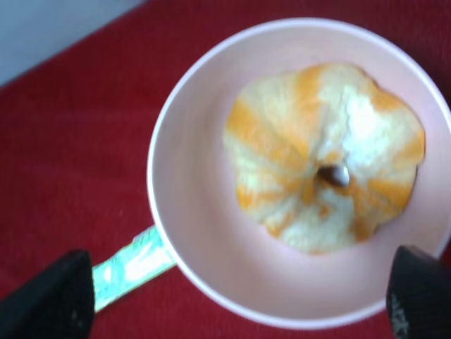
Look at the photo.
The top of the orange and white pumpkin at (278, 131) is 5.6 cm above the table.
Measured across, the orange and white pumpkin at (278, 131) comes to 9.7 cm.
